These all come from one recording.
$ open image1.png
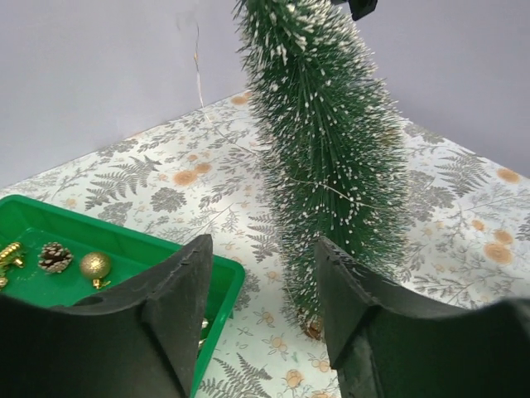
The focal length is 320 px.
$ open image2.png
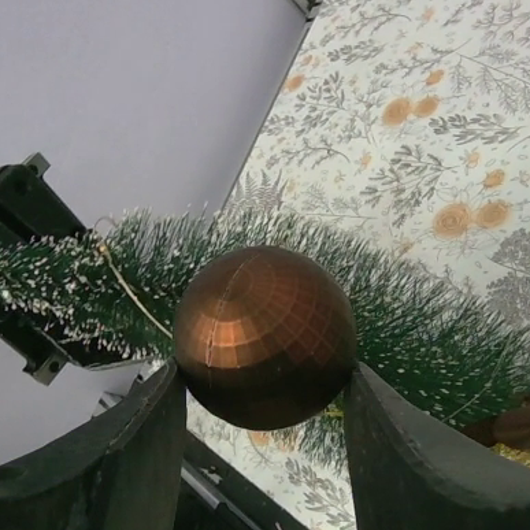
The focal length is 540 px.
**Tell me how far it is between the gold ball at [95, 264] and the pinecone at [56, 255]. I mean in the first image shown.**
~5.7 centimetres

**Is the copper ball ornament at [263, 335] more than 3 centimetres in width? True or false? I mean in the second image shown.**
true

